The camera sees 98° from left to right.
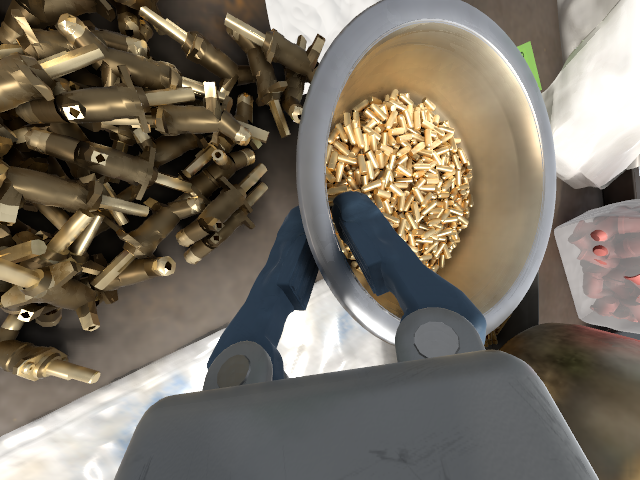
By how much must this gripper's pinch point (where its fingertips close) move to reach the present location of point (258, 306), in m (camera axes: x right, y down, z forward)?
(-0.024, 0.031, -0.034)

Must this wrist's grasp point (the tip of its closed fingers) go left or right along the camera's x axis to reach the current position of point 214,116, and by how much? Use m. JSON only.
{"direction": "left", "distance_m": 0.059}

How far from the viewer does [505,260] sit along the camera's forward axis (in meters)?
0.154

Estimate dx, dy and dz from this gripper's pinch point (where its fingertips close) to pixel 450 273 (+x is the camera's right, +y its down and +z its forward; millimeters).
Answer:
(71, 29, 39)

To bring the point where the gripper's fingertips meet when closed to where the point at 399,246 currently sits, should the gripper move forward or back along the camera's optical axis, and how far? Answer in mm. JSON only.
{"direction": "back", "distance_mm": 35}

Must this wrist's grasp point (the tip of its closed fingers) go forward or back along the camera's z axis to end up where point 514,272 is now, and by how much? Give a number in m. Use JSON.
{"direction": "forward", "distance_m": 0.025}

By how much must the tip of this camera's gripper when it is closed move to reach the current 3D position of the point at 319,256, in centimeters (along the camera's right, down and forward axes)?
(-0.5, 1.5, -2.8)

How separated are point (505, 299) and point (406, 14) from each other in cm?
13.4

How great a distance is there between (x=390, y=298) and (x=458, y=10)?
12.7 cm

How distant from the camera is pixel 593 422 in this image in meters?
0.142

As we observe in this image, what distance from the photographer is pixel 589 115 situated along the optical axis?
251 millimetres

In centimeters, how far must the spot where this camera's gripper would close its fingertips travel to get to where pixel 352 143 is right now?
3.9

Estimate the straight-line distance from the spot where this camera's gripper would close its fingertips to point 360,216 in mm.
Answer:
23

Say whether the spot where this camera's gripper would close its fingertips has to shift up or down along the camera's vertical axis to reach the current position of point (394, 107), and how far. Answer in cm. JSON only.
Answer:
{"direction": "up", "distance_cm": 5.4}

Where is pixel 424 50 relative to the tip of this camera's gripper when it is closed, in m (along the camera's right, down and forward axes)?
(0.043, -0.077, 0.005)

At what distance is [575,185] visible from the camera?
1.070ft

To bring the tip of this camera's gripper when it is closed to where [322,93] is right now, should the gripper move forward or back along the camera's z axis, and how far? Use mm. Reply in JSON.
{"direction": "back", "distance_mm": 30}

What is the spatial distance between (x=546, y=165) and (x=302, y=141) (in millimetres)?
139

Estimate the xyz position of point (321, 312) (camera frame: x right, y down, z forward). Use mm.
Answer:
(1, 56, 217)

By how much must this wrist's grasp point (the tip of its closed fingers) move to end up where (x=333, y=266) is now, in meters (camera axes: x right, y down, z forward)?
(0.000, 0.019, -0.025)
